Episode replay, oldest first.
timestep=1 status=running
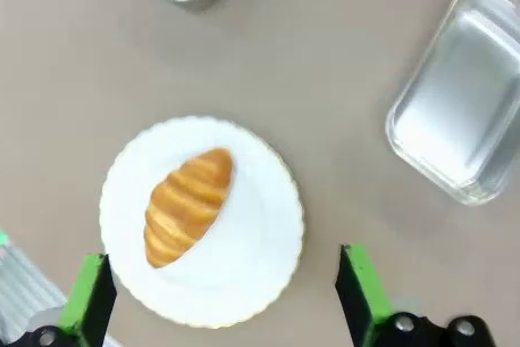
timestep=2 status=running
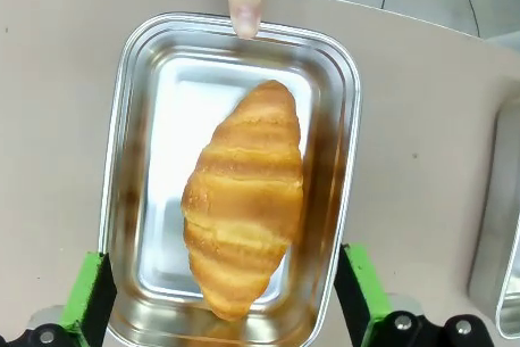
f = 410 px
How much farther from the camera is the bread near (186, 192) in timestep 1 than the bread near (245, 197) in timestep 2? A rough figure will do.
18 centimeters
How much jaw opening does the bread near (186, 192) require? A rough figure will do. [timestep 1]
~7 centimeters
